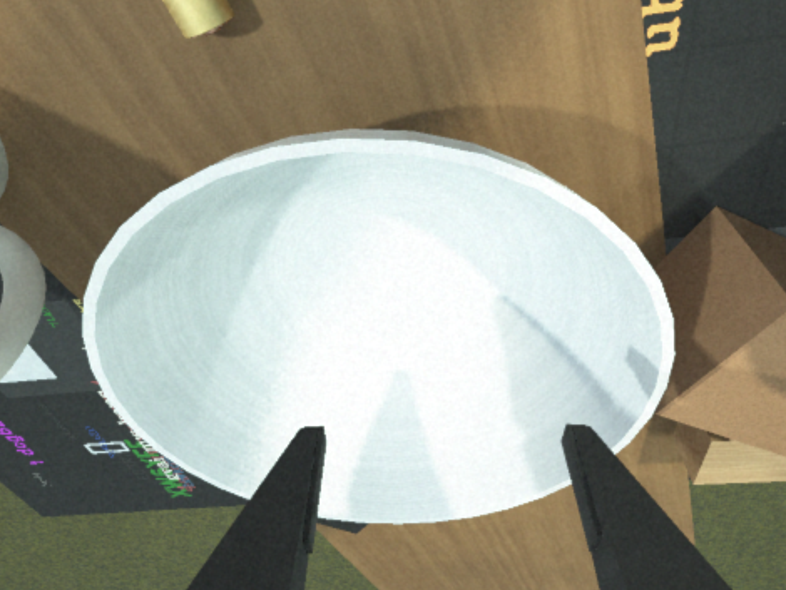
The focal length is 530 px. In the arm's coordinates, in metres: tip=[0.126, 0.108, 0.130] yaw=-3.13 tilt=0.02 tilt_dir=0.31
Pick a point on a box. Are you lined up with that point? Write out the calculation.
Box: pixel (785, 343)
Spot straight below the gripper: (436, 230)
Error right in the image ≈ 0.097 m
Error up in the image ≈ -0.005 m
Image right, in the arm's axes = (cos(yaw), sin(yaw)) = (cos(-3.13), sin(-3.13)) = (-1.000, -0.012)
Image up, in the arm's axes = (-sin(yaw), cos(yaw)) = (0.012, -1.000)
Move = error right * image right + error up * image up = 0.097 * (-1.000, -0.012) + (-0.005) * (0.012, -1.000) = (-0.097, 0.004) m
New position = tip + move = (0.126, 0.108) + (-0.097, 0.004) = (0.029, 0.112) m
Length of the move = sqrt((-0.097)^2 + 0.004^2) = 0.097 m
Lined up (within 0.02 m)? 0.097 >= 0.02, so no
